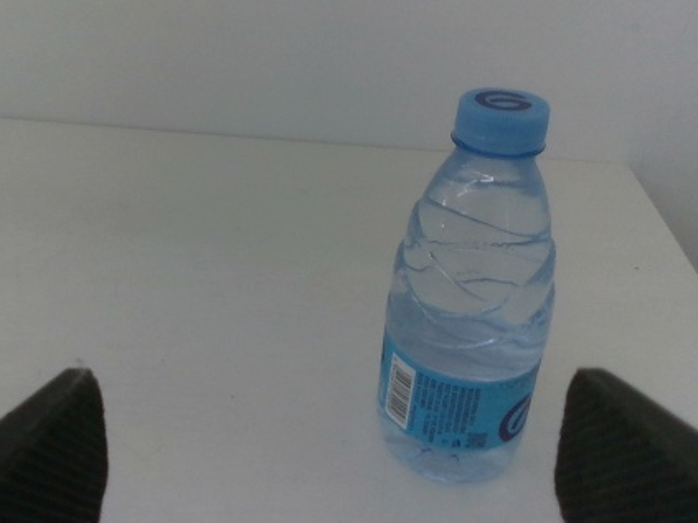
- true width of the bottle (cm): 6.0
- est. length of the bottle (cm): 15.8
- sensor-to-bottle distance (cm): 26.6
